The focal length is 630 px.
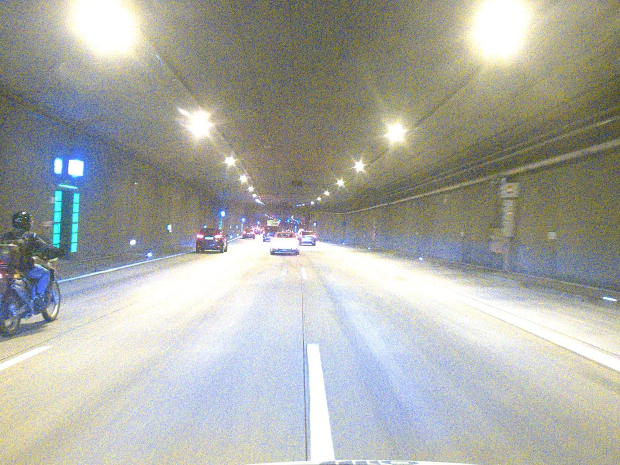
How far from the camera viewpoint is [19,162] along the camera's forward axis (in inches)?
746

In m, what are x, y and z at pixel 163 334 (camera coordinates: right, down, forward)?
(-2.11, 1.42, 9.17)

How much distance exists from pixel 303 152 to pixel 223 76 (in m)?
14.3

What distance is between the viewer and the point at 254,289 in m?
16.4

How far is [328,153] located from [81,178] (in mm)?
11090

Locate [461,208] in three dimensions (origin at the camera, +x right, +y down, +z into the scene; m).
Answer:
(7.13, -1.06, 29.19)

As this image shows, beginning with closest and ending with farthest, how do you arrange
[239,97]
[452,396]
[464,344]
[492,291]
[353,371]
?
[452,396] → [353,371] → [464,344] → [492,291] → [239,97]

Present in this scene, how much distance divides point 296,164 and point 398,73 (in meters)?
21.2

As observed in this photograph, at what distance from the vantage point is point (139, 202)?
33.9 m

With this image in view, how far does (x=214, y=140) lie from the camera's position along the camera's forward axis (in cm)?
2698

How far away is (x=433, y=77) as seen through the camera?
14.4m

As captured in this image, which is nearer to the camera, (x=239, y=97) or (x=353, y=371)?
(x=353, y=371)

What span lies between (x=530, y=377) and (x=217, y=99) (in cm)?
1377

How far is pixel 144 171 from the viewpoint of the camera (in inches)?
1370

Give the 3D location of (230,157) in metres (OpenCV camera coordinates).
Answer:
(-4.19, -3.74, 33.13)

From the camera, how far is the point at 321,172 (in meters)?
39.7

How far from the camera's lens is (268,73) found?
587 inches

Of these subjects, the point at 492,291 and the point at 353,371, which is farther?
the point at 492,291

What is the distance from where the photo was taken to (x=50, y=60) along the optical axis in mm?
14779

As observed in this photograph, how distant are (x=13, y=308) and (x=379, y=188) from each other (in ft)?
137

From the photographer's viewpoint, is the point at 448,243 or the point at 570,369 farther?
the point at 448,243

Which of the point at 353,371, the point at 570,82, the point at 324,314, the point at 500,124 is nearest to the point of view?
the point at 353,371

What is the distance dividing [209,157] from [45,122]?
13.8 meters
